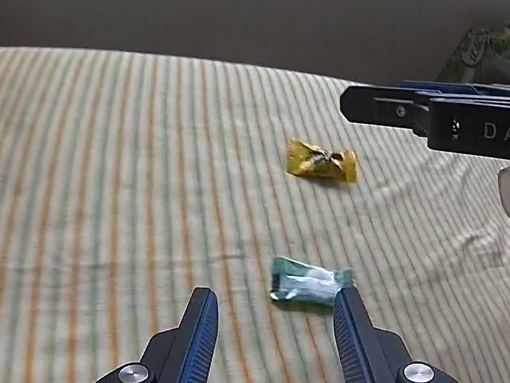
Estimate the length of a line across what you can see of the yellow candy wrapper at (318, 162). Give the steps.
True size ≈ 4.9 cm
Opposite edges: (286, 156), (356, 170)
Size in the image = √((356 − 286)² + (170 − 156)²) = 71 px
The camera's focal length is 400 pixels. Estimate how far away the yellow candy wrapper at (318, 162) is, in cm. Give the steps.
Depth = focal length × true size / size in the image = 400 × 4.9 / 71 = 27.6 cm
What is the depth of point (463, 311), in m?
0.23
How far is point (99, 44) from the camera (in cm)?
66.4
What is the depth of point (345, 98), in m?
0.20
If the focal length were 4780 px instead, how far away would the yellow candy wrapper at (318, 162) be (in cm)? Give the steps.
Depth = focal length × true size / size in the image = 4780 × 4.9 / 71 = 329.9 cm
